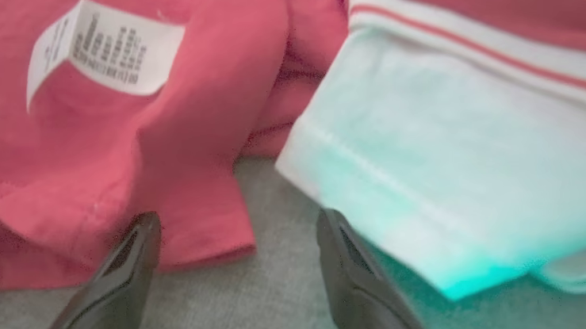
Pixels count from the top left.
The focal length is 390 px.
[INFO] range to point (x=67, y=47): 107 millimetres
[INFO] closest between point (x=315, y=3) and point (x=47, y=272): point (x=47, y=272)
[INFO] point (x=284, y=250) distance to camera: 112 millimetres
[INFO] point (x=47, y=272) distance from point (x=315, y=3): 121 millimetres
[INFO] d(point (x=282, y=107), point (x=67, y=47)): 68 millimetres
